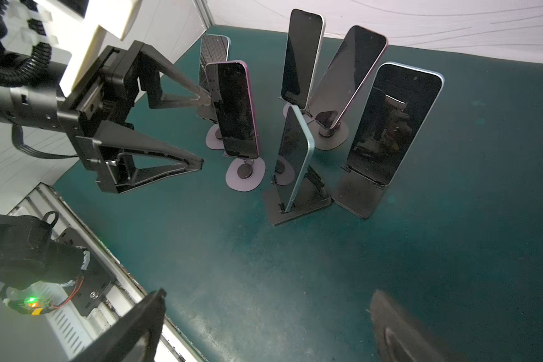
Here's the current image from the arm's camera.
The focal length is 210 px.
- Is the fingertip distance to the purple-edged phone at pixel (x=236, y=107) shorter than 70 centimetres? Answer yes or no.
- Yes.
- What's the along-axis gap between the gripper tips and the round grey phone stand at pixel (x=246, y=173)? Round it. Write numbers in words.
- Thirty-three centimetres.
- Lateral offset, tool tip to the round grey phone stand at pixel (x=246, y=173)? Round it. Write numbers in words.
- Four centimetres to the left.
